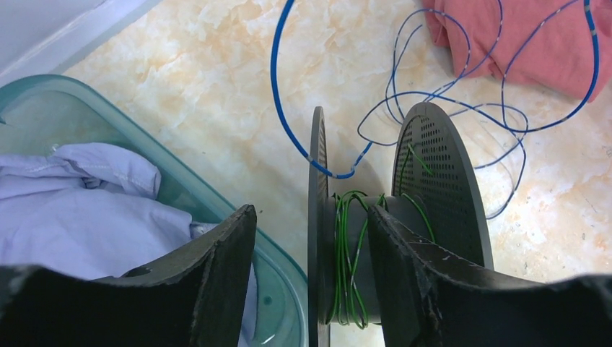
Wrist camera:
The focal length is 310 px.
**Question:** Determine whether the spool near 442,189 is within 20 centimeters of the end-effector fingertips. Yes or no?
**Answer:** Yes

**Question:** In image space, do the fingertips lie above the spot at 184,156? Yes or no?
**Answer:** No

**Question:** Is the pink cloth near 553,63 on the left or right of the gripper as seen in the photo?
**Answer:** Right

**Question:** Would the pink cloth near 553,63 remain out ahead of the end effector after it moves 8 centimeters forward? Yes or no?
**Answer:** Yes

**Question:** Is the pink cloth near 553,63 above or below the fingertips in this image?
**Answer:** Above

